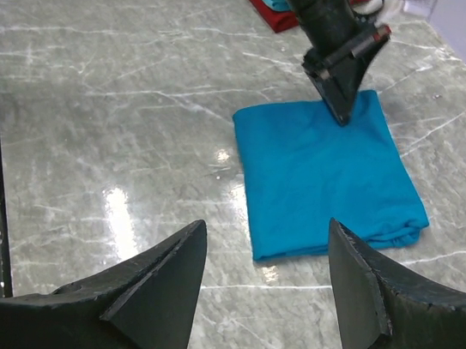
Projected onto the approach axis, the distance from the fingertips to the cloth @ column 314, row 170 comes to 0.213 m.
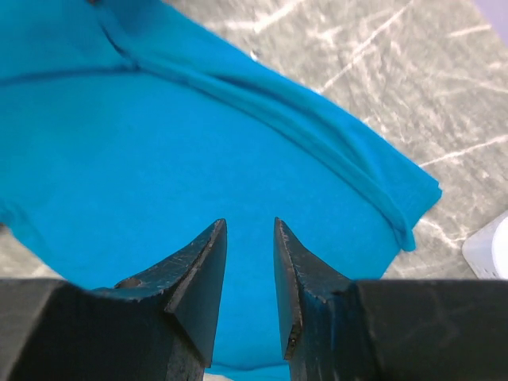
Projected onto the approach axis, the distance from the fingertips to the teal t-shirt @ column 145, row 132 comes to 0.198 m.
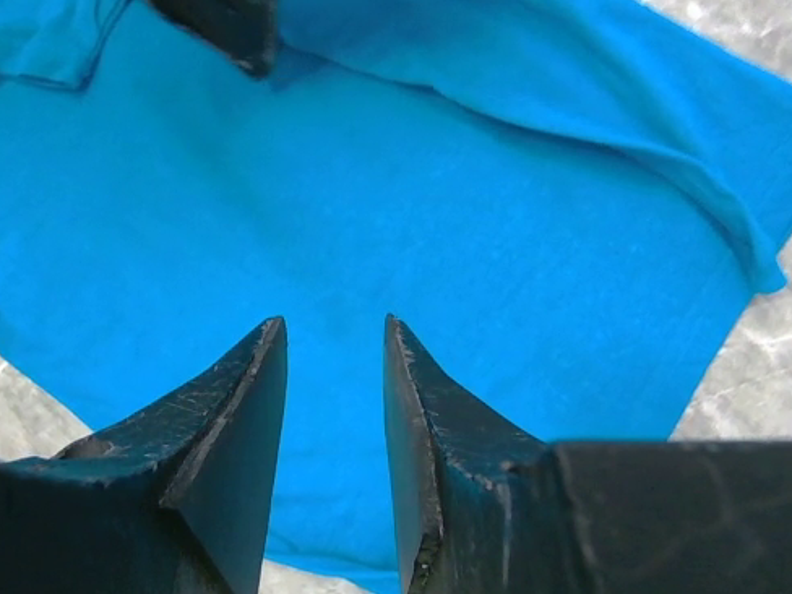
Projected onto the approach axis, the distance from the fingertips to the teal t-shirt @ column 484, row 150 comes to 0.172 m.
